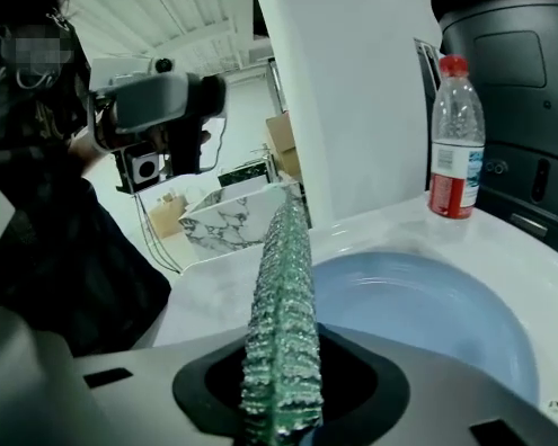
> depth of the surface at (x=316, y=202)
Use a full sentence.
The image puts the surface at (x=316, y=202) at a depth of 17.2 inches.
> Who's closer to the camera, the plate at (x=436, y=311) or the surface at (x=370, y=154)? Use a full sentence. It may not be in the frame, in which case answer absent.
Checking the plate at (x=436, y=311) against the surface at (x=370, y=154), the one with less depth is the plate at (x=436, y=311).
